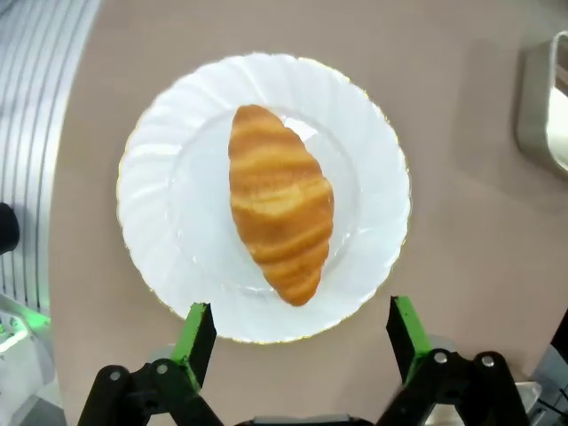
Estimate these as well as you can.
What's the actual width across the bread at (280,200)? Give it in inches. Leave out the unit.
2.7

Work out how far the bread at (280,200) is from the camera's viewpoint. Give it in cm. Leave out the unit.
19.4

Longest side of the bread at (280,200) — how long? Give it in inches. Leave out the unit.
5.0

